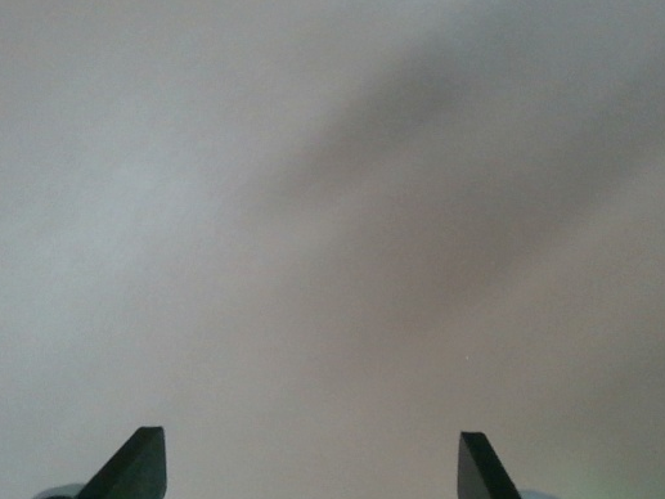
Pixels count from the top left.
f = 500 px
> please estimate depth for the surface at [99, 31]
Close to 395 millimetres.
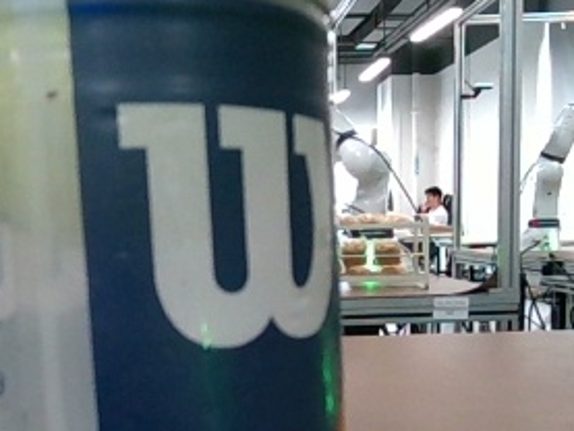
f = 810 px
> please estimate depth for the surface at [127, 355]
Close to 95 millimetres.
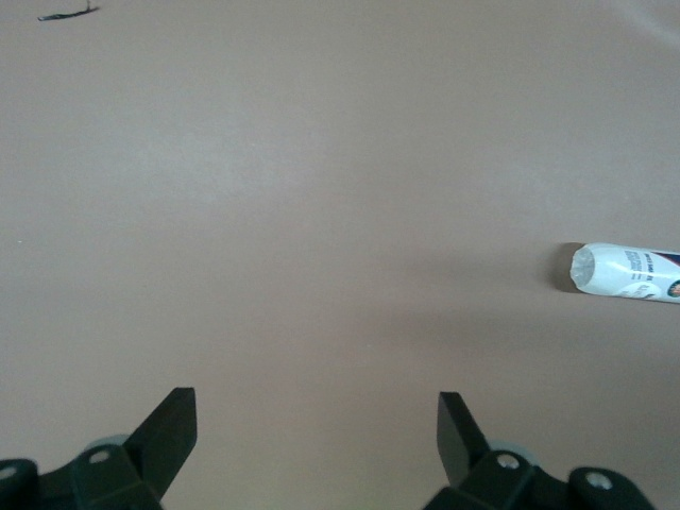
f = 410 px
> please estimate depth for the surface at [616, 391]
Close to 659 millimetres.
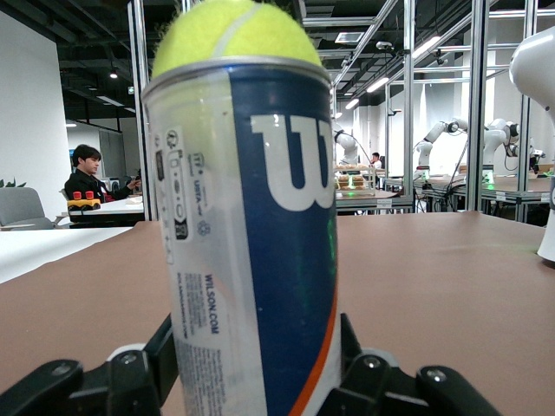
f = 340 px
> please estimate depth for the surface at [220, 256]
Close to 105 millimetres.
